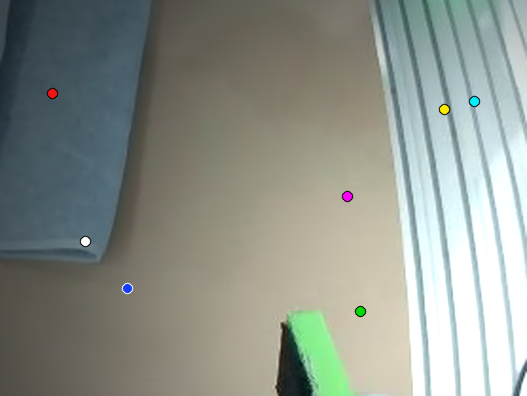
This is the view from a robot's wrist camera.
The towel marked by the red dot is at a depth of 56 cm.
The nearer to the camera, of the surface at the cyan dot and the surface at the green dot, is the surface at the green dot.
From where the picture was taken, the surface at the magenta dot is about 54 cm away.
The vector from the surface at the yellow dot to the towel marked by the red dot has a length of 42 cm.
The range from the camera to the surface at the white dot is 51 cm.
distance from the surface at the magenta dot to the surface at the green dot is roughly 9 cm
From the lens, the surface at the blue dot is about 50 cm away.
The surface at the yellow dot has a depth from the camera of 74 cm.
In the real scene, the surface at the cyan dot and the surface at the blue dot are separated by 46 cm, point to point.
